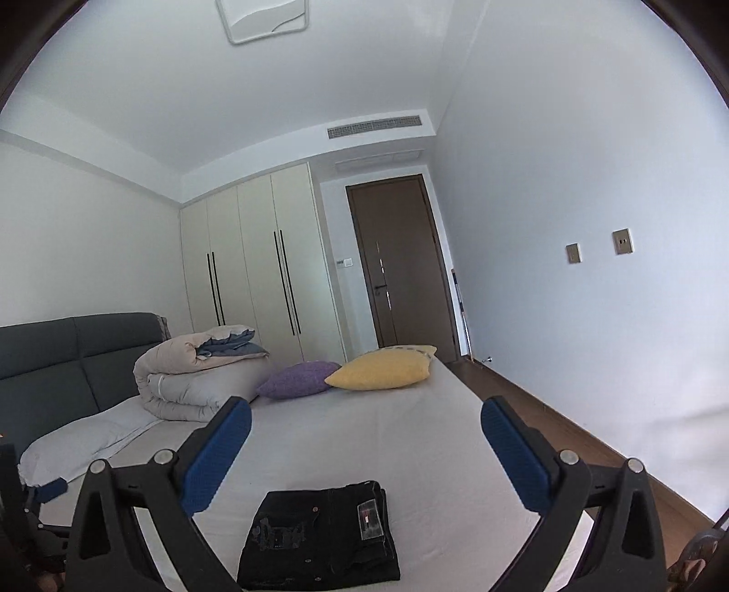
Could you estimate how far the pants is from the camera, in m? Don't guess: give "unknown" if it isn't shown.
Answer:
0.37 m
